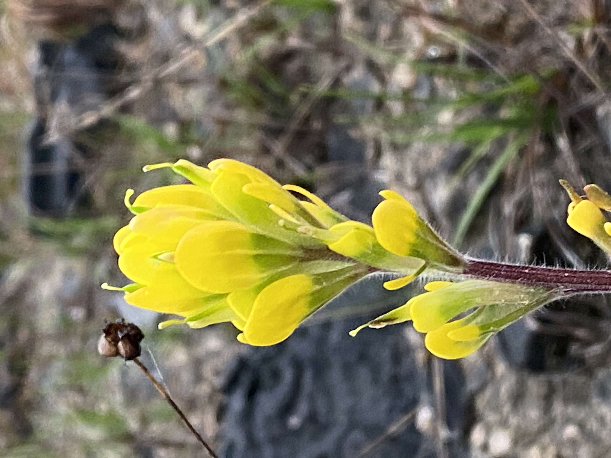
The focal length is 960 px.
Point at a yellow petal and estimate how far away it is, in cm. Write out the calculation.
Position in the image: (229, 256)
Edges: (174, 256), (297, 258)
Apparent size = sqrt((297 - 174)^2 + (258 - 256)^2) = 123 px
Physical size ≈ 1.5 cm
Depth = focal length * physical size / apparent size = 960 * 1.5 / 123 = 11.7 cm
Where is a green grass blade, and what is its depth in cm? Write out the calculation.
Position in the image: (487, 186)
Edges: (452, 243), (523, 131)
Apparent size = sqrt((523 - 452)^2 + (243 - 131)^2) = 133 px
Physical size ≈ 2.8 cm
Depth = focal length * physical size / apparent size = 960 * 2.8 / 133 = 20.2 cm
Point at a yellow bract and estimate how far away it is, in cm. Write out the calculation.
Position in the image: (459, 303)
Edges: (351, 333), (550, 296)
Apparent size = sqrt((550 - 351)^2 + (333 - 296)^2) = 202 px
Physical size ≈ 2.5 cm
Depth = focal length * physical size / apparent size = 960 * 2.5 / 202 = 11.9 cm
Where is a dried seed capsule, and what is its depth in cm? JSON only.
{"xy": [120, 340], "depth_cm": 14.0}
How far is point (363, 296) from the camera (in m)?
0.236
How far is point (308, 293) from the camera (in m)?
0.119
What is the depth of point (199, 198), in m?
0.119
